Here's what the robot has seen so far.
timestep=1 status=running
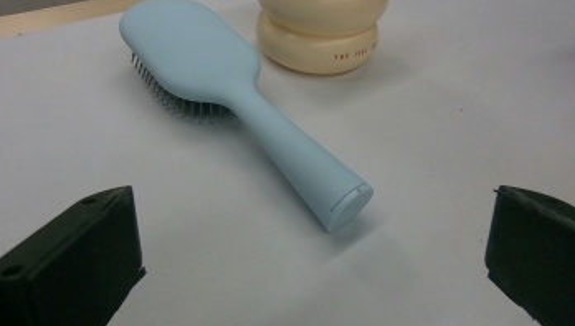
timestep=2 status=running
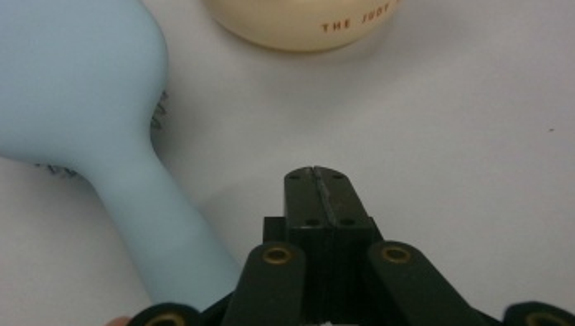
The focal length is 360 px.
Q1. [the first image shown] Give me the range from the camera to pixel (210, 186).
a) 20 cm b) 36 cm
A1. a

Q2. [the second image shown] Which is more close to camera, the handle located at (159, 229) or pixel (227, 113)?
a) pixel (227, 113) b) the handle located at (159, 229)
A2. b

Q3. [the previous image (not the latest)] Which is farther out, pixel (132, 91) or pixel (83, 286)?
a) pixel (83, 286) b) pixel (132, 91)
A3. b

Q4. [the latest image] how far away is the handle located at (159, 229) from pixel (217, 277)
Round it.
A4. 3 cm

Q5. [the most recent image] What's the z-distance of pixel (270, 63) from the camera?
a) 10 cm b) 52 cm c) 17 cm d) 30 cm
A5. c

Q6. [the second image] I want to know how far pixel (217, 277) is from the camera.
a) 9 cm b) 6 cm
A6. a

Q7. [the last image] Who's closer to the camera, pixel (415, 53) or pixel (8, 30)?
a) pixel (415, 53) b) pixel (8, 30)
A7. b

